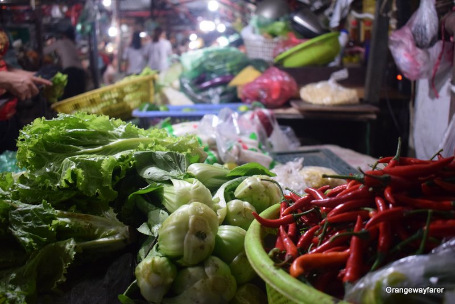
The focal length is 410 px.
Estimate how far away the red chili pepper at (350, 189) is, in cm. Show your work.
Edges: (336, 196), (362, 185)
Physical size ≈ 4.3 cm
Size in the image = √((362 − 336)² + (196 − 185)²) = 28 px
Depth = focal length × physical size ÷ size in the image = 410 × 4.3 ÷ 28 = 63.0 cm
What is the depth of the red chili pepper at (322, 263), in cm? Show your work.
Edges: (289, 269), (349, 252)
Physical size ≈ 7.7 cm
Size in the image = √((349 − 289)² + (269 − 252)²) = 62 px
Depth = focal length × physical size ÷ size in the image = 410 × 7.7 ÷ 62 = 50.9 cm
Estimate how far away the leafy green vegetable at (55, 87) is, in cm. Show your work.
Edges: (66, 74), (48, 101)
Physical size ≈ 12.2 cm
Size in the image = √((66 − 48)² + (101 − 74)²) = 32 px
Depth = focal length × physical size ÷ size in the image = 410 × 12.2 ÷ 32 = 156.3 cm
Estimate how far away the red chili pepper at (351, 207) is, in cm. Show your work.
Edges: (327, 213), (372, 202)
Physical size ≈ 6.4 cm
Size in the image = √((372 − 327)² + (213 − 202)²) = 46 px
Depth = focal length × physical size ÷ size in the image = 410 × 6.4 ÷ 46 = 57.0 cm
